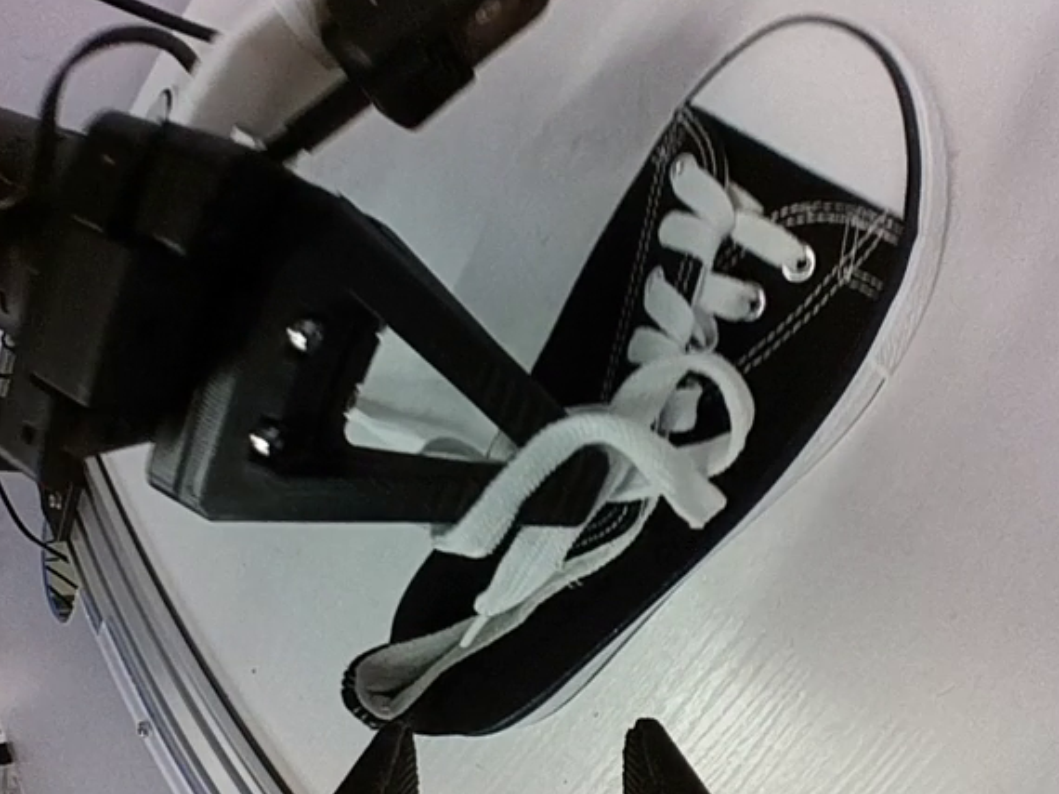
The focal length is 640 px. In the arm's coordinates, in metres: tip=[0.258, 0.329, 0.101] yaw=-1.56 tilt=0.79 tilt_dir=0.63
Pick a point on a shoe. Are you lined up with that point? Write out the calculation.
Shoe: pixel (747, 302)
Going straight down, the gripper lands at: (702, 636)
Offset right in the picture ≈ 0.025 m
Offset up in the picture ≈ 0.090 m
Picture right, in the arm's axes = (cos(yaw), sin(yaw)) = (cos(-1.56), sin(-1.56)) = (0.011, -1.000)
Picture up, in the arm's axes = (-sin(yaw), cos(yaw)) = (1.000, 0.011)
Move = offset right · picture right + offset up · picture up = 0.025 · (0.011, -1.000) + 0.090 · (1.000, 0.011) = (0.090, -0.024) m
Goal = tip + move = (0.258, 0.329) + (0.090, -0.024) = (0.348, 0.305) m
Length of the move = √(0.090² + (-0.024)²) = 0.093 m
Lined up (within 0.02 m)? 0.093 ≥ 0.02, so no
